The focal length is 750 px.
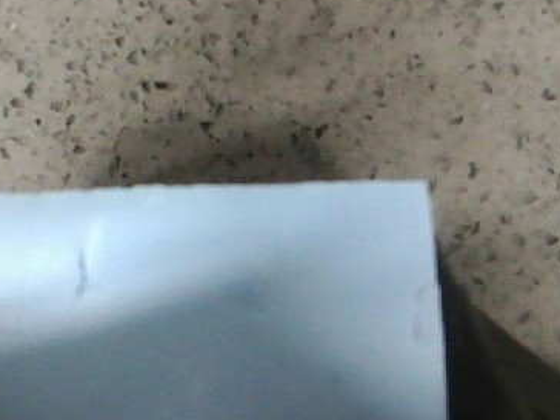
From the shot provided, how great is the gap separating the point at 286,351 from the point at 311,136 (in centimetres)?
6.8

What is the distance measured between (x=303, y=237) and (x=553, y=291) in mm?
79

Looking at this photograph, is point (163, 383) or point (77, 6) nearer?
point (163, 383)

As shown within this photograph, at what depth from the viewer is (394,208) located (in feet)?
0.30

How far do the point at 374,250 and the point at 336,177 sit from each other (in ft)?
0.20

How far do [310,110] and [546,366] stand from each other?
7.5 cm

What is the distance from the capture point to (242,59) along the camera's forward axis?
15.0cm

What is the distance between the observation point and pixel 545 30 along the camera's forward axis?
153mm

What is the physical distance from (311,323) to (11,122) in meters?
0.09

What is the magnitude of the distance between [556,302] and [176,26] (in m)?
0.09

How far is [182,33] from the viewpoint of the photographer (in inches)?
5.90

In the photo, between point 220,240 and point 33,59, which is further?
point 33,59

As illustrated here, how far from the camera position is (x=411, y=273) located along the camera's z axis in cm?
9.1

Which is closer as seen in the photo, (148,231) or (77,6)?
(148,231)

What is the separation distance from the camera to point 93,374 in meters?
0.09

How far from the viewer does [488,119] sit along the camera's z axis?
0.15 metres

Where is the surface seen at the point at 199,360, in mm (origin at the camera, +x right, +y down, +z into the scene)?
(-10, 18, 90)

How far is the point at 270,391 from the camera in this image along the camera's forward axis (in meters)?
0.09

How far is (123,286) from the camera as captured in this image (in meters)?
0.09

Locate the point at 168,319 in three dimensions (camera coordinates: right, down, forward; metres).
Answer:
(-0.013, 0.013, 0.090)

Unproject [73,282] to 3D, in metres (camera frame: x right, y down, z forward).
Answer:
(-0.025, 0.009, 0.089)
